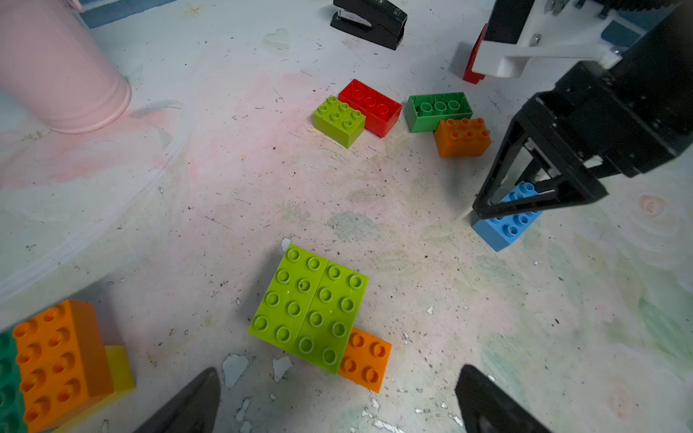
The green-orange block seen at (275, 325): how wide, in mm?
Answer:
31 mm
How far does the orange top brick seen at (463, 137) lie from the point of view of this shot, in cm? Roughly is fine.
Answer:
25 cm
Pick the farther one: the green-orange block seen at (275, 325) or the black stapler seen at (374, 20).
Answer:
the black stapler
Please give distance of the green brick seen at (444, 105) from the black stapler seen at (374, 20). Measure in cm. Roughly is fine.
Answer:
15 cm
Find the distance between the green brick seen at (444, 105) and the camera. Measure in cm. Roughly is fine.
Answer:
26 cm
